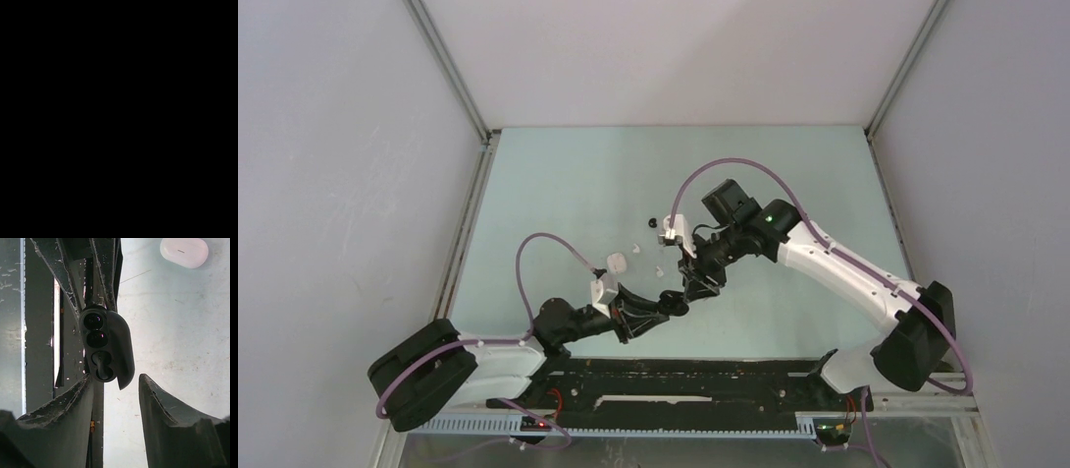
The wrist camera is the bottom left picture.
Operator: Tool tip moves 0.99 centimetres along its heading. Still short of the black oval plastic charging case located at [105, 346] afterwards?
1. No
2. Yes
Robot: 2
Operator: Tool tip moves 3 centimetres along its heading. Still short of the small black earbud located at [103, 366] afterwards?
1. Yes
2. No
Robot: 2
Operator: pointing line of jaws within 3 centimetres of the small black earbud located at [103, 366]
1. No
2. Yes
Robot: 2
